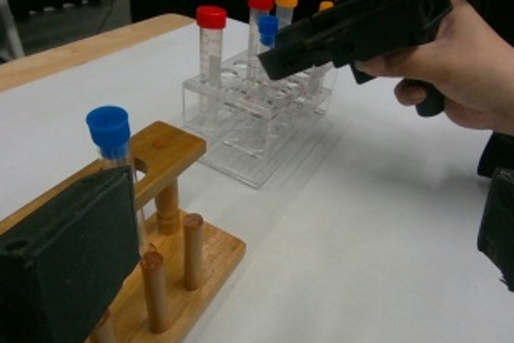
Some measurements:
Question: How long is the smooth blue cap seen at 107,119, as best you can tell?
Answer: About 2.2 cm

